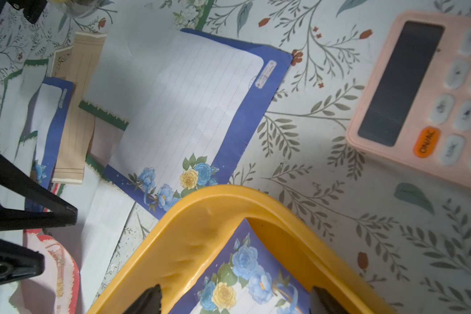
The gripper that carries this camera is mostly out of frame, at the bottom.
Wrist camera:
Prompt: How far away along the pointing direction is the pink calculator from the gripper fingertips?
Response: About 0.056 m.

Prompt: Is the pink calculator right of the gripper or left of it?
Response: Looks like right.

